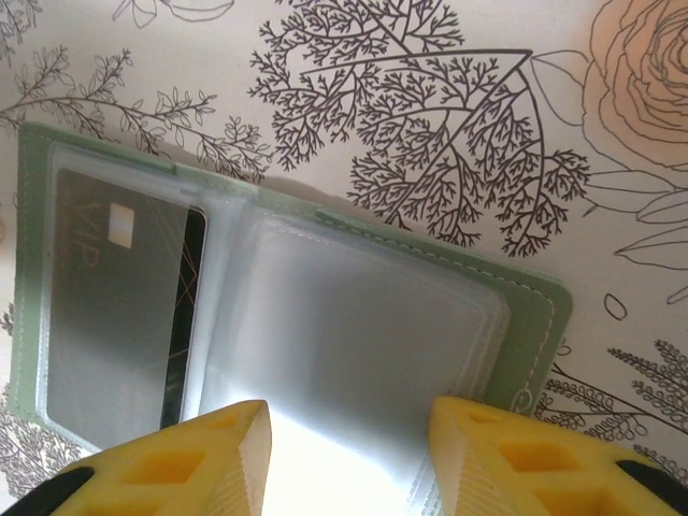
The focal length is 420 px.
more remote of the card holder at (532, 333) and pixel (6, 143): pixel (6, 143)
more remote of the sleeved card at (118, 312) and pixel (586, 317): the sleeved card at (118, 312)
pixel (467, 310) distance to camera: 9.1 cm
